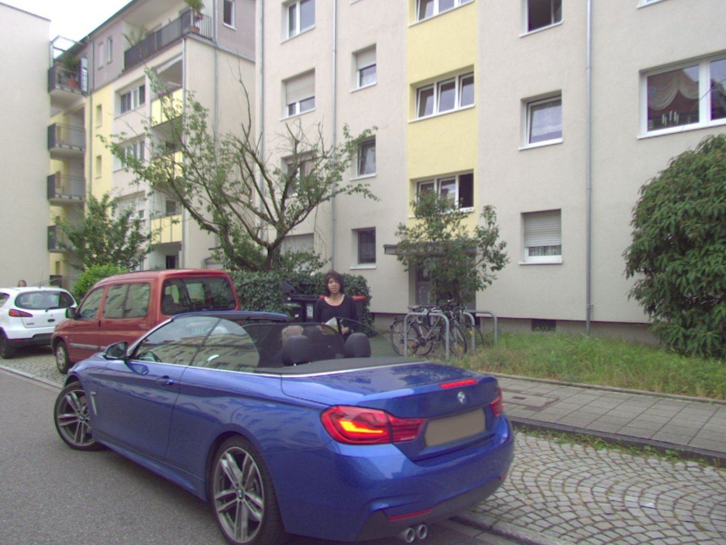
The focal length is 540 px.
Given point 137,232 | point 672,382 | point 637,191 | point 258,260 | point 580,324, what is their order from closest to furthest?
point 672,382 < point 637,191 < point 580,324 < point 258,260 < point 137,232

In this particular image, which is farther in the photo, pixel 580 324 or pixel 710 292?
pixel 580 324

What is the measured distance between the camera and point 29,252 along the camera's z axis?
97.2 feet

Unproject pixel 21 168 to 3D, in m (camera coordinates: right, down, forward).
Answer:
(-18.72, -5.55, 29.40)

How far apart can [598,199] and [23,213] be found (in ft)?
97.0

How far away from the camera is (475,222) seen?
14.1 meters

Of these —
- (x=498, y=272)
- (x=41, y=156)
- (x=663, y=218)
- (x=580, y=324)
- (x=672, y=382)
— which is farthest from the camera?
(x=41, y=156)

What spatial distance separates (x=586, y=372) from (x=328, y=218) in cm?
1127

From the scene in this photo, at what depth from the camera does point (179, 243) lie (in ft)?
79.7

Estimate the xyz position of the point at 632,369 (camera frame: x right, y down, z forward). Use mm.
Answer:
(3639, 1266, 7270)

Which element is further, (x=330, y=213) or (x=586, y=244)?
(x=330, y=213)

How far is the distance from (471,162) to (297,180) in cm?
493

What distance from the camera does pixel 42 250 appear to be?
30.1m

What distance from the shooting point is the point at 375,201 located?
16233 mm

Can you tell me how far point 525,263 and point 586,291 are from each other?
1.57m

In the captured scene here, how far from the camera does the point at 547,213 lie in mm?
13048

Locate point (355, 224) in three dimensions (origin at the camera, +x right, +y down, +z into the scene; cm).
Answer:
(-23, -147, 1683)

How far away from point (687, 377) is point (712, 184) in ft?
10.1

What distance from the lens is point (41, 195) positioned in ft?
98.9

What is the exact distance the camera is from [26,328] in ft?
37.9

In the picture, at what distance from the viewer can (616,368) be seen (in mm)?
7457

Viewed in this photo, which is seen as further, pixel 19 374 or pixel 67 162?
pixel 67 162

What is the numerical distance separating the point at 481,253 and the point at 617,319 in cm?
335
